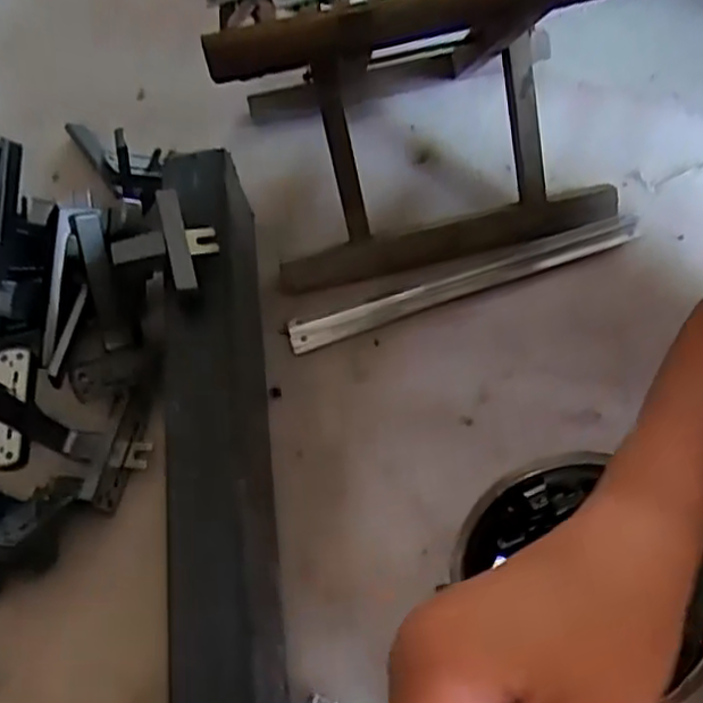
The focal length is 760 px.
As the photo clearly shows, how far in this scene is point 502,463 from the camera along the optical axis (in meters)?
0.60

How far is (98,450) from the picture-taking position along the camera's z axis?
0.66m

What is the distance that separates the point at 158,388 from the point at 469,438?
0.862 ft

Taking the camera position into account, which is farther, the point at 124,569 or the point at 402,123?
the point at 402,123

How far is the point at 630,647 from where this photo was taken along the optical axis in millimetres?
198

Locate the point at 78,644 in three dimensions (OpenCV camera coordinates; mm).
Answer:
(-205, 221, 583)

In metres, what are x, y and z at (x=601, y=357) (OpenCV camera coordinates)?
(0.212, 0.005, 0.633)

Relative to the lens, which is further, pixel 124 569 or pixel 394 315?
pixel 394 315

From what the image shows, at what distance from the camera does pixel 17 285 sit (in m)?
0.66

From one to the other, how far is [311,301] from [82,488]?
251mm

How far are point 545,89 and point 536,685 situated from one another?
2.176 ft

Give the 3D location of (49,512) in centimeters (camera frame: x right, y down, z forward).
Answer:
(-22.6, 12.2, 58.7)

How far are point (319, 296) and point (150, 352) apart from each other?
157 mm

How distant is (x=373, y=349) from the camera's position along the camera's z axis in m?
0.67

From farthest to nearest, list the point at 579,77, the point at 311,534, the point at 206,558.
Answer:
the point at 579,77 → the point at 311,534 → the point at 206,558

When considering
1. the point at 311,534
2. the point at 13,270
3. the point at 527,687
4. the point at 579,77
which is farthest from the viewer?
the point at 579,77

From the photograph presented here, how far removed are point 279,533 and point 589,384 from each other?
0.914 ft

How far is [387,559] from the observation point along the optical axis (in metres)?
0.59

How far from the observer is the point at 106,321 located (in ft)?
2.31

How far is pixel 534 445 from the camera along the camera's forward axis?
0.61 meters

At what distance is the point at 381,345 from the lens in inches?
26.33

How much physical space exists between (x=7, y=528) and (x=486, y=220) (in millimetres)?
465

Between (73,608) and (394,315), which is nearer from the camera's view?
(73,608)
